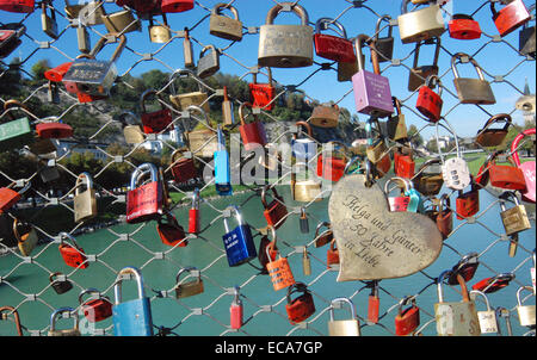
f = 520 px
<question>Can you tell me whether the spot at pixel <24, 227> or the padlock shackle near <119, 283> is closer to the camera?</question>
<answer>The padlock shackle near <119, 283></answer>
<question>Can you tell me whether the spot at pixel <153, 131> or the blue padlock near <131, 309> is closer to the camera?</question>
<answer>The blue padlock near <131, 309></answer>
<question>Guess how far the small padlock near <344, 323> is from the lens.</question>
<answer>About 22 inches</answer>
